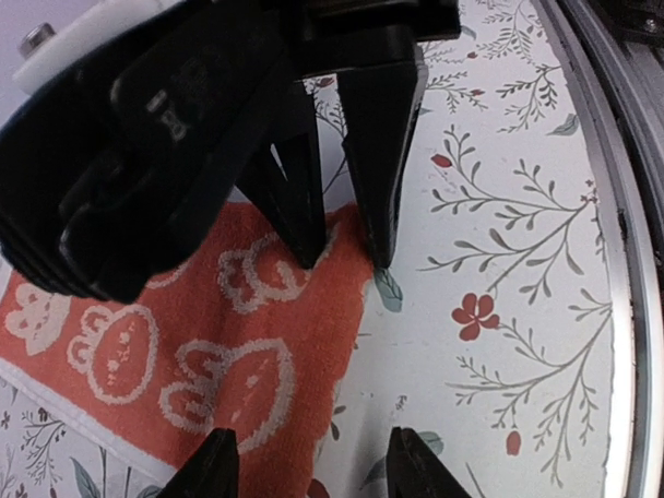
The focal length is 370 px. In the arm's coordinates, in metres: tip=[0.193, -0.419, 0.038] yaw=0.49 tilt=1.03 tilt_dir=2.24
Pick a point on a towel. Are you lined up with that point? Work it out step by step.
Towel: at (238, 339)
Where the gripper would land if lowered straight down: (338, 449)
Offset right in the picture ≈ -0.036 m
Offset up in the picture ≈ 0.042 m
Picture right, in the arm's axes = (cos(yaw), sin(yaw)) = (cos(0.49), sin(0.49)) = (0.882, 0.471)
Picture up, in the arm's axes = (-sin(yaw), cos(yaw)) = (-0.471, 0.882)
Move = offset right · picture right + offset up · picture up = -0.036 · (0.882, 0.471) + 0.042 · (-0.471, 0.882) = (-0.052, 0.020) m
New position = tip + move = (0.193, -0.419) + (-0.052, 0.020) = (0.141, -0.399) m
Distance to move = √((-0.052)² + 0.020²) = 0.056 m
Lined up (within 0.02 m)? 0.056 ≥ 0.02, so no
